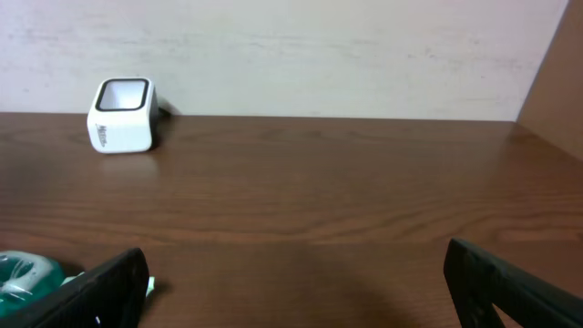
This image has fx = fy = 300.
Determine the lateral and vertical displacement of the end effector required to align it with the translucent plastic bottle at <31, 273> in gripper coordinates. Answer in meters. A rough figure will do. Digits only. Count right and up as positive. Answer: (-0.21, -0.11)
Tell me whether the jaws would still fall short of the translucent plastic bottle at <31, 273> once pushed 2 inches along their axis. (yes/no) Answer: Yes.
